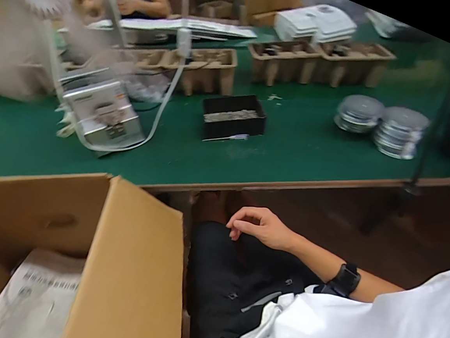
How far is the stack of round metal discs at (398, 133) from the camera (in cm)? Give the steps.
Edge pixels: (410, 109), (387, 156)
Real size ≈ 13.2 cm
Size in the image = √((410 − 387)² + (156 − 109)²) = 52 px
Focal length ≈ 230 px
Depth = focal length × real size / size in the image = 230 × 13.2 / 52 = 58.4 cm
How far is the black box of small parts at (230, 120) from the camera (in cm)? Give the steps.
Edge pixels: (204, 120), (265, 114)
Real size ≈ 17.3 cm
Size in the image = √((265 − 204)² + (120 − 114)²) = 61 px
Depth = focal length × real size / size in the image = 230 × 17.3 / 61 = 65.2 cm
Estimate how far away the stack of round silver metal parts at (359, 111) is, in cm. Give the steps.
Edge pixels: (334, 114), (382, 114)
Real size ≈ 13.0 cm
Size in the image = 382 − 334 = 48 px
Depth = focal length × real size / size in the image = 230 × 13.0 / 48 = 62.3 cm
